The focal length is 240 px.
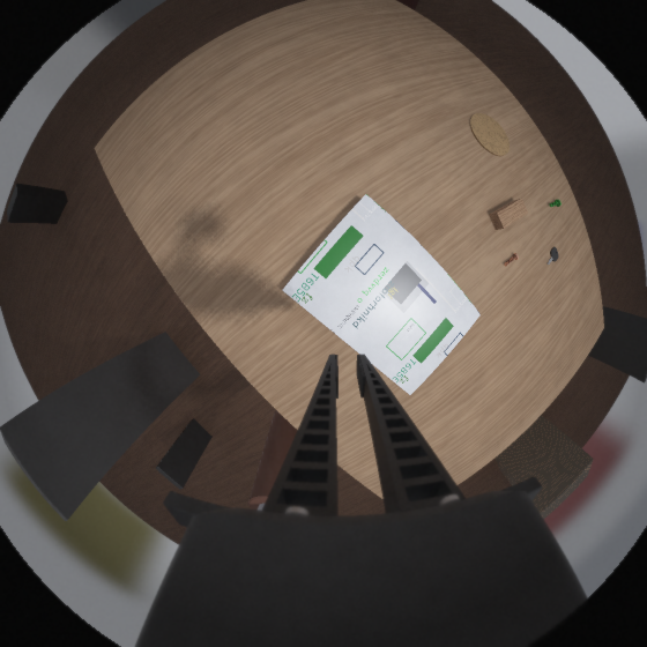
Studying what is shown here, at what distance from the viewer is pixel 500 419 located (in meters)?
0.363

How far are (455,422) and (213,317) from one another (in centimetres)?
43.8

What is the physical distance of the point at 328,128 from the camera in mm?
250

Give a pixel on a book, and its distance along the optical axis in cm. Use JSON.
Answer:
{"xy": [384, 296], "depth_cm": 28.0}

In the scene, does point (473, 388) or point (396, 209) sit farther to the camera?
point (473, 388)

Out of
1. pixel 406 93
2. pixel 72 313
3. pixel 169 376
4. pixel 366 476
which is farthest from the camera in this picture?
pixel 72 313

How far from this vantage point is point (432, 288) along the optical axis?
10.96 inches

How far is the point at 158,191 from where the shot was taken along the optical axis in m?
0.262

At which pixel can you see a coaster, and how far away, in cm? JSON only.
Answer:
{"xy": [489, 134], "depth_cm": 23.7}

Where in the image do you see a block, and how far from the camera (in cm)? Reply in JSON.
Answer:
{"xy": [508, 214], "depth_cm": 25.5}

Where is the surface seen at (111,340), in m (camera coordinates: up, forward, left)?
(-0.126, 1.278, 1.592)

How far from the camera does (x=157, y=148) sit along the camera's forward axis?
0.796 feet

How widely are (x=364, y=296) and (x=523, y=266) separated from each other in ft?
0.980

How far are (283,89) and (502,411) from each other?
68.6 cm

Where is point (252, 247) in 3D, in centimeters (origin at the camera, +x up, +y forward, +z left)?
(9.8, 28.8, 9.2)

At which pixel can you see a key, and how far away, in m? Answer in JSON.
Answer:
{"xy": [553, 255], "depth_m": 0.284}

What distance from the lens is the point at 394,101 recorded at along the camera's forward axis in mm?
235

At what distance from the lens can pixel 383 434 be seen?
0.077m

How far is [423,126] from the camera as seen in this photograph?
245 millimetres

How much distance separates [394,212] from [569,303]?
0.441 m

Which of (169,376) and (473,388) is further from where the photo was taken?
(169,376)
